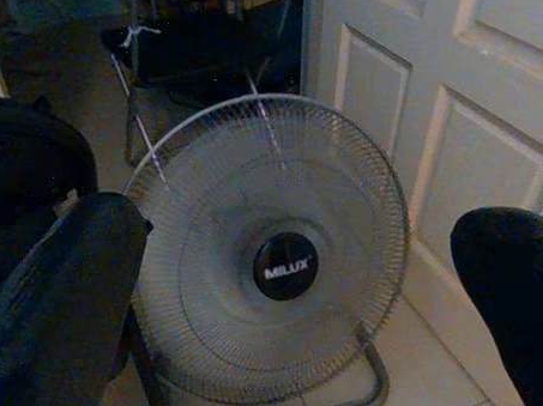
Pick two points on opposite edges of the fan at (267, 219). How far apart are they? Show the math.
Actual span ≈ 43.1 cm
Edge pixels: (259, 94), (279, 400)
Span in the image = √((279 - 259)² + (400 - 94)²) = 307 px
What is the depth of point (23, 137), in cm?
33.7
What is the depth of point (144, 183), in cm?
59.1
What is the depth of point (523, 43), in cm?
59.5
